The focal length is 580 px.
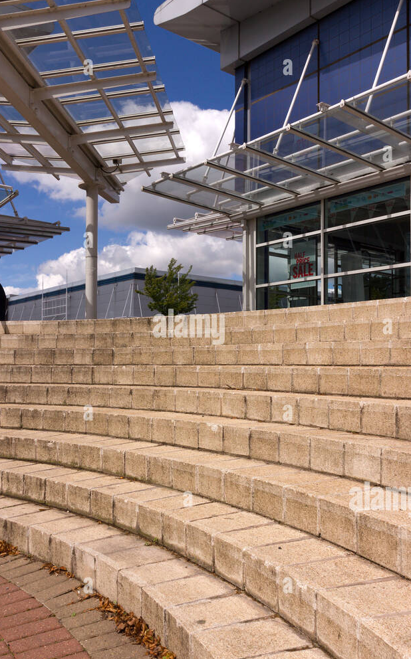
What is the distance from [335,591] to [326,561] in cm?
36

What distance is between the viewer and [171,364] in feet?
24.5

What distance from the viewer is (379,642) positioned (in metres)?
2.05

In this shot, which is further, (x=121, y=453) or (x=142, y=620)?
(x=121, y=453)

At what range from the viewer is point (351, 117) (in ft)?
32.8

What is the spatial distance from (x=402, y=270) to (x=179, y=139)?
631cm

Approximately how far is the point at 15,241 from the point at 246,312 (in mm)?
13420

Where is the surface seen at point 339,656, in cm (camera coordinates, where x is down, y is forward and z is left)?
(132, 230, -54)

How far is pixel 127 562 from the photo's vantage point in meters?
3.48

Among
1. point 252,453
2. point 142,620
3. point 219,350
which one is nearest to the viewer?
point 142,620

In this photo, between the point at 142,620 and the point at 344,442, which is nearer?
the point at 142,620

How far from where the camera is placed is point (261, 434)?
4.38 meters

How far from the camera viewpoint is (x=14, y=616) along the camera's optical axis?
3.33m

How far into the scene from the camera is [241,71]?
18.0 metres

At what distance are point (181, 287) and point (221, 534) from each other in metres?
22.5

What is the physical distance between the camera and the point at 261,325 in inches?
311

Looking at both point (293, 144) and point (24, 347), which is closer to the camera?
point (24, 347)

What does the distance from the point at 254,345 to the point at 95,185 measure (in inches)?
436

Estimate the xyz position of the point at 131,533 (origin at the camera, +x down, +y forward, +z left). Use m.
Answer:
(1.47, 4.08, 0.53)

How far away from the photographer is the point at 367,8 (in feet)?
47.3

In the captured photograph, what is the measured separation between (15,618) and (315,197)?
13.0 meters

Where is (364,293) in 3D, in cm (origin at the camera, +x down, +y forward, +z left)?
(-81, 1361, -368)

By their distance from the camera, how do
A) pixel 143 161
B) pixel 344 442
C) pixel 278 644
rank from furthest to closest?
pixel 143 161 → pixel 344 442 → pixel 278 644
